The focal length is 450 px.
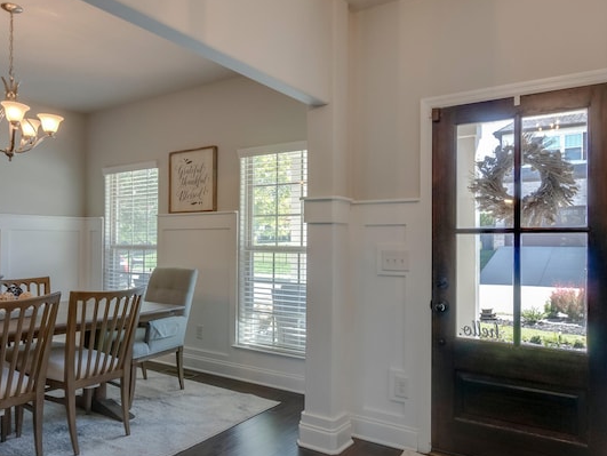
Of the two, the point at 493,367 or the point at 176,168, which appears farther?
the point at 176,168

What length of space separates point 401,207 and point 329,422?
137 cm

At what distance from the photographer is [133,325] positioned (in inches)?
111

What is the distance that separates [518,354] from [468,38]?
179cm

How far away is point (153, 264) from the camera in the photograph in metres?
4.76

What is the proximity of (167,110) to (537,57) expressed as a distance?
3.43 m

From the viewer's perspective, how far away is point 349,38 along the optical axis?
118 inches

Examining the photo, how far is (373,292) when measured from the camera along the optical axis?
289 cm

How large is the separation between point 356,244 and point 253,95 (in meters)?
1.88

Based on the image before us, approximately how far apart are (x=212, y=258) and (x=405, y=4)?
2.66m

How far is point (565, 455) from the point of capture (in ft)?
7.67

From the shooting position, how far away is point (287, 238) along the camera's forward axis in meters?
3.93

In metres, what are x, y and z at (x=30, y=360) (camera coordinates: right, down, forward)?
(-1.59, 0.77, 2.56)

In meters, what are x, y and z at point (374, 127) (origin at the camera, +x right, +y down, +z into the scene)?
(0.45, -0.64, 2.92)

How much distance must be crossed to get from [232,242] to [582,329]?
2.78 metres

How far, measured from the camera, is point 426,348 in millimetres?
2693

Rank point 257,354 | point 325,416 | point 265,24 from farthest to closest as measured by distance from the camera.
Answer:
point 257,354 → point 325,416 → point 265,24

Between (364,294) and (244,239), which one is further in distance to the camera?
(244,239)

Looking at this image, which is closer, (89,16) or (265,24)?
(265,24)

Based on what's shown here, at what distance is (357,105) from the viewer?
2.99 meters

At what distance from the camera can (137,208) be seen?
194 inches

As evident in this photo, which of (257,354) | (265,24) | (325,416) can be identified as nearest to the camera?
(265,24)

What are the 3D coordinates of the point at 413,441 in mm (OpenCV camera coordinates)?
(652, 1275, 2701)
